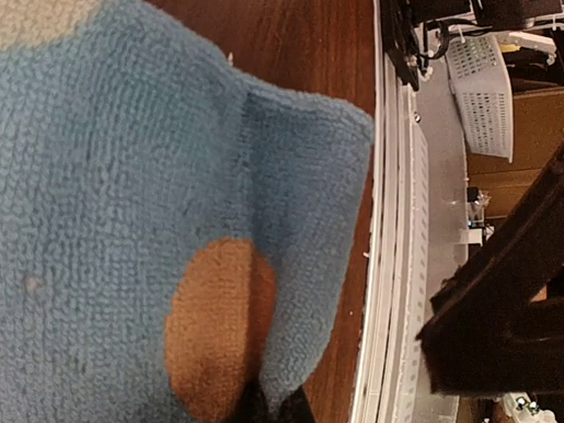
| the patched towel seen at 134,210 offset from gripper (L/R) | 1 in to the left. |
